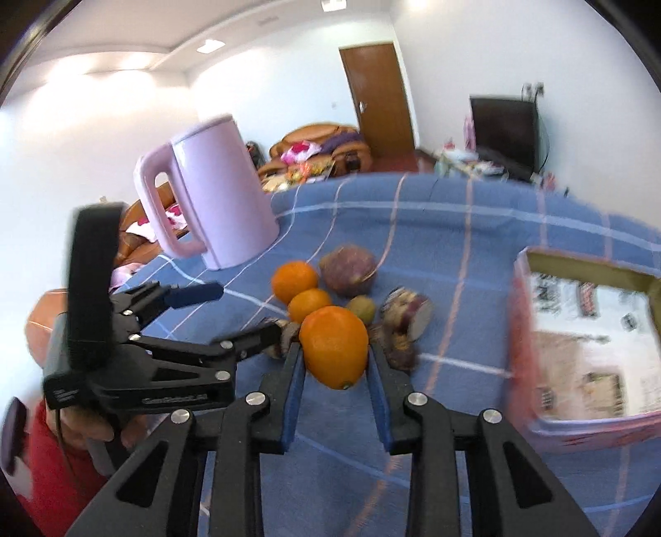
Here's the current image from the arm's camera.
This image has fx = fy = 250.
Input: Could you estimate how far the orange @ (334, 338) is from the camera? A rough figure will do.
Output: About 11 cm
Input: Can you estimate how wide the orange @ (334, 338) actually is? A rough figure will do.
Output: About 3 cm
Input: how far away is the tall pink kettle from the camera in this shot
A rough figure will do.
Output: About 28 cm
